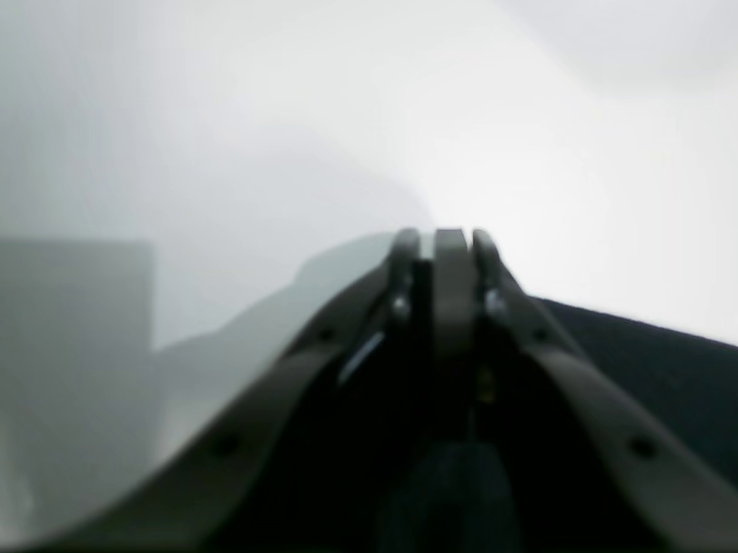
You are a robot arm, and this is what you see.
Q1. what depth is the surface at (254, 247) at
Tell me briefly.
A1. Looks like 0.124 m.

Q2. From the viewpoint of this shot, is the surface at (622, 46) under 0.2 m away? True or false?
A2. true

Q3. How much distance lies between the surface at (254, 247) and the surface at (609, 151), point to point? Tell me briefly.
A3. Somewhere around 0.096 m.

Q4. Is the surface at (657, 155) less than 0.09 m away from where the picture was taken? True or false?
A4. false

